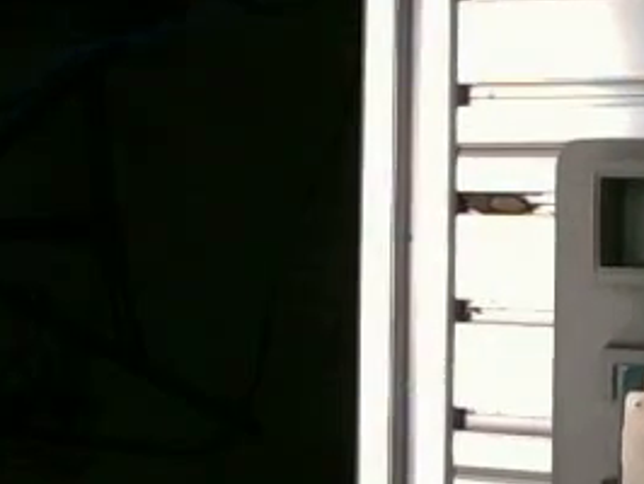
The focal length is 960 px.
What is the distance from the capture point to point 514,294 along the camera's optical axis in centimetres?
34.6

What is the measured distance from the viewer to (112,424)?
1338 mm

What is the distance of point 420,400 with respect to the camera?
14.17 inches

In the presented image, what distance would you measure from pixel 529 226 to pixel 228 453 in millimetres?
988

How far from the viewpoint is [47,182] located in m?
1.366

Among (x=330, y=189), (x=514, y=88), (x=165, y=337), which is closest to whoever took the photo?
(x=514, y=88)

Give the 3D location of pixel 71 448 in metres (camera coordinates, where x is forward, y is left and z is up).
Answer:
(1.365, 0.335, -0.279)

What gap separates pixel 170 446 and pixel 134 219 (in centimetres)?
30.3

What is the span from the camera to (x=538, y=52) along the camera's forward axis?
34.0 cm

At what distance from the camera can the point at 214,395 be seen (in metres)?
1.277

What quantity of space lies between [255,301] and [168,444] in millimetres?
228

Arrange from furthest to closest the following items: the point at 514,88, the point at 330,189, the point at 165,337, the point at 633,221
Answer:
the point at 165,337, the point at 330,189, the point at 514,88, the point at 633,221

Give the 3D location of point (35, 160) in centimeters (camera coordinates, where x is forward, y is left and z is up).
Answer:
(137.4, 39.3, 11.4)

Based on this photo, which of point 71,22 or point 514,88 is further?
point 71,22

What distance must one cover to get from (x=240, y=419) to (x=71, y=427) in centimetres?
25.7

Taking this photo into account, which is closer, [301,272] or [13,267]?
[301,272]

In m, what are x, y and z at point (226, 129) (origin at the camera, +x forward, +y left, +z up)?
(1.262, 0.121, 0.147)

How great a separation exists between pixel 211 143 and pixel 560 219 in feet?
3.179

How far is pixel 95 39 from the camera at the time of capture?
1287mm

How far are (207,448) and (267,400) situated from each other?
4.30 inches

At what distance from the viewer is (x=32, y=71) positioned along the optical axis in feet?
4.508

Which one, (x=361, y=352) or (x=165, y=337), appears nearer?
(x=361, y=352)

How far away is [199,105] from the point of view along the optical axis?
1.276m
